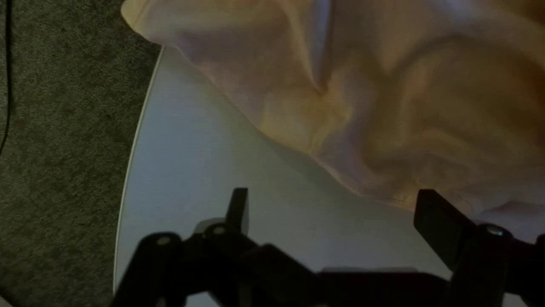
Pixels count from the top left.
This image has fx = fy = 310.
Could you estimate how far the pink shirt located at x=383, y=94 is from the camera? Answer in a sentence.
It's 18.0cm away.
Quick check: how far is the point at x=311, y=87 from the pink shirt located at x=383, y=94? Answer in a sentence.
It's about 4.1cm.
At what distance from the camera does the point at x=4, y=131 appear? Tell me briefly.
About 102.2cm from the camera.
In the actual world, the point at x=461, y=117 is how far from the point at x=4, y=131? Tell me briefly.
Best guess: 130.1cm.
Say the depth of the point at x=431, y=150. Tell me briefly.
Somewhere near 17.8cm.
